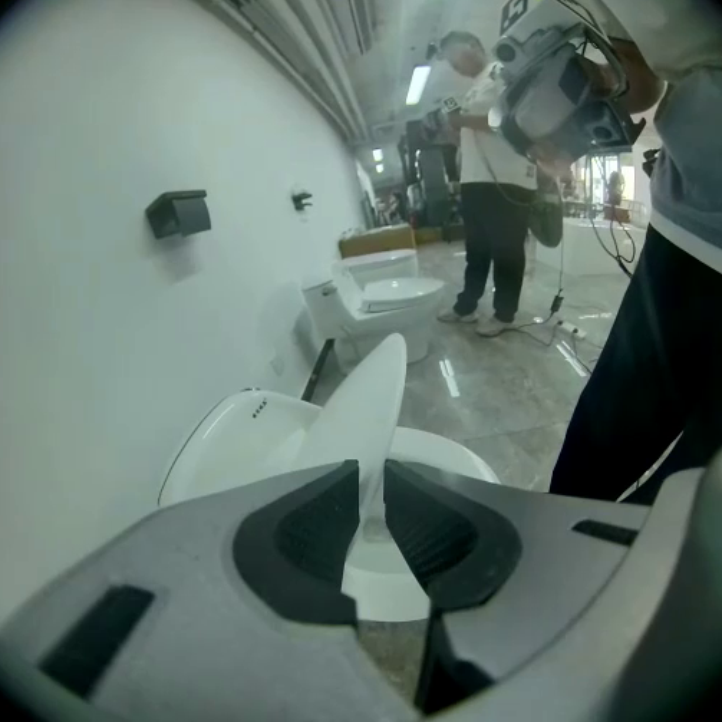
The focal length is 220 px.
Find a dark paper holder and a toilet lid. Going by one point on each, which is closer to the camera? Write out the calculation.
Dark paper holder: at (188, 205), depth ≈ 43.8 cm
Toilet lid: at (402, 292), depth ≈ 107.9 cm
Comparison: 43.8 < 107.9
Closer to the camera: dark paper holder
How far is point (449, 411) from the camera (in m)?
0.961
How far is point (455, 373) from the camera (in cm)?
114.4
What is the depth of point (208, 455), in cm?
31.1
